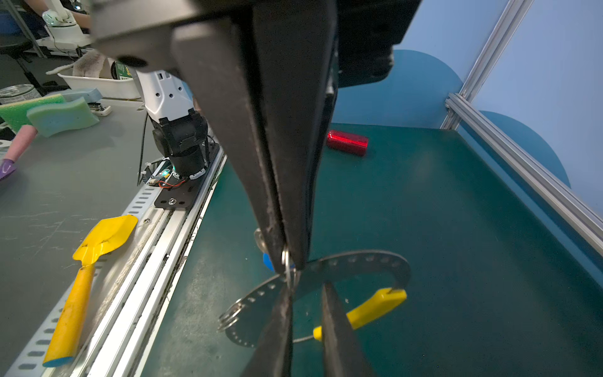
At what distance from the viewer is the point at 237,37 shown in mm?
54

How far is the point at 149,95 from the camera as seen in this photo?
334mm

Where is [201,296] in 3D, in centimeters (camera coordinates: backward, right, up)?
(-31.8, -15.1, -16.8)

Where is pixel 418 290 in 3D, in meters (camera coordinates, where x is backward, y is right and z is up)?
(-0.345, 0.190, -0.173)

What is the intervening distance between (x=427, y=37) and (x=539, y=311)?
623 mm

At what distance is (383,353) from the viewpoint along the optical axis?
28.3 centimetres

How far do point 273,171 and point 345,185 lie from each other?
44.9 centimetres

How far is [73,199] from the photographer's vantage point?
1.389 feet

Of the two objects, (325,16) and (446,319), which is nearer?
(325,16)

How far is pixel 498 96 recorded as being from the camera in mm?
596

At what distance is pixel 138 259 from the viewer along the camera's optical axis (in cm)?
34.9

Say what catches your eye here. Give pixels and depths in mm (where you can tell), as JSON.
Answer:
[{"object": "key ring", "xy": [365, 261]}, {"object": "blue tag", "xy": [268, 261]}, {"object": "red gadget", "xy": [348, 144], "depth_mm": 575}, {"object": "yellow sleeve", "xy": [368, 310]}]

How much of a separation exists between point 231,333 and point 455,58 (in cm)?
82.3

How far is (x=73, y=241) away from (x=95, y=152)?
0.255 metres

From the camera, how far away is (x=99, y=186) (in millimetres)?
451

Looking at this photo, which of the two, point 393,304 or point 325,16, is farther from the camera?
point 393,304

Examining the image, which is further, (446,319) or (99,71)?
(99,71)

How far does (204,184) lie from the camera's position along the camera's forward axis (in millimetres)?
472
